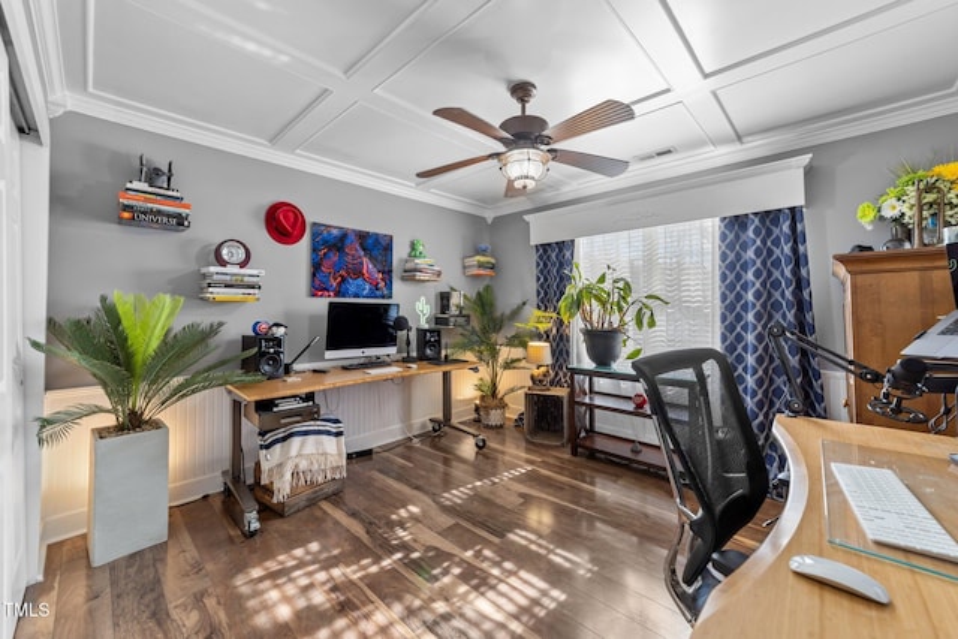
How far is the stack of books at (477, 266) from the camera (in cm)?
432.4
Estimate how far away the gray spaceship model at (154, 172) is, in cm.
235.5
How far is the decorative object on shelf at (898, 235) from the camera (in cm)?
210.9
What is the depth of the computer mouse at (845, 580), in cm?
62.7
